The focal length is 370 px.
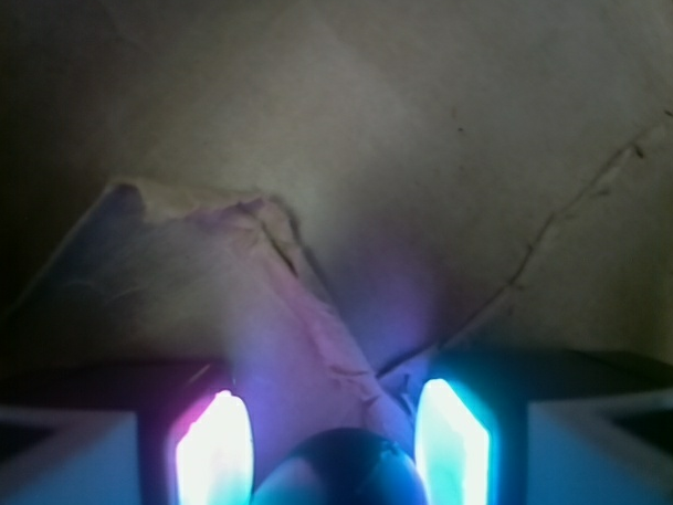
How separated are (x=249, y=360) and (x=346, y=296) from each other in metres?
0.02

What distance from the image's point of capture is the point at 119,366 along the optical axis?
5.8 cm

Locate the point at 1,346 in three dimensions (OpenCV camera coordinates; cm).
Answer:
(-5.9, 1.7, 5.7)

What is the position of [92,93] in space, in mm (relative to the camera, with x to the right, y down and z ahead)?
(-39, -26, 54)

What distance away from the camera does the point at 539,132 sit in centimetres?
6.5

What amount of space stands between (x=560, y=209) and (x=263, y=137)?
5.4 centimetres

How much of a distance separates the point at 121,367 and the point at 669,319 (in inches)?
4.03

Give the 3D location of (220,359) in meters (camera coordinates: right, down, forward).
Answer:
(-0.020, 0.018, 0.061)

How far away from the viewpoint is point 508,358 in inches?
2.62

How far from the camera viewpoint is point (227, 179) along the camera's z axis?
6.0 cm

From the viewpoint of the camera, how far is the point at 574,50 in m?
0.06

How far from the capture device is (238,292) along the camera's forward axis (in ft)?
0.20

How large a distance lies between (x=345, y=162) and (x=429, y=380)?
4.1 centimetres

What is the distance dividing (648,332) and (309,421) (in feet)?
0.22

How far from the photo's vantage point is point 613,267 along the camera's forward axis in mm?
67

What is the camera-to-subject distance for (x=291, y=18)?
60 millimetres

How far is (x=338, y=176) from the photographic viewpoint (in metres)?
0.06

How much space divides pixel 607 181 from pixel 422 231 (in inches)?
1.41
